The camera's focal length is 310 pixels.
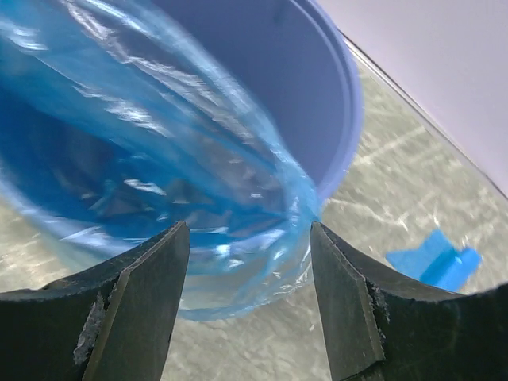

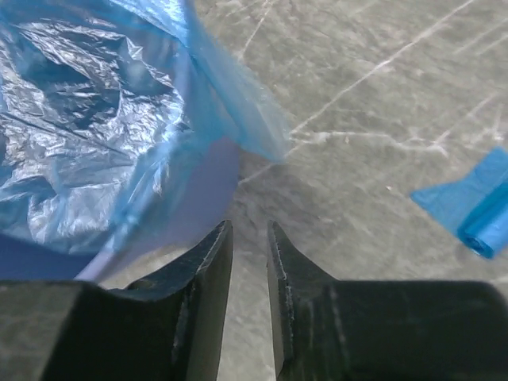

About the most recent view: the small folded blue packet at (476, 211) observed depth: 36.1 cm.
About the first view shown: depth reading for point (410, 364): 5.5 cm.
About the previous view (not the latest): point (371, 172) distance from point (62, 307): 53.4 cm.
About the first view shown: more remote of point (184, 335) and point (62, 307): Point (184, 335).
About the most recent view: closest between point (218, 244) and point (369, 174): Point (218, 244).
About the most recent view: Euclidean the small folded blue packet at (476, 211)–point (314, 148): 20.2 cm.
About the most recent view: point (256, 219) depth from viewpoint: 38.8 cm.
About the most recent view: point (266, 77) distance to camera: 40.5 cm.
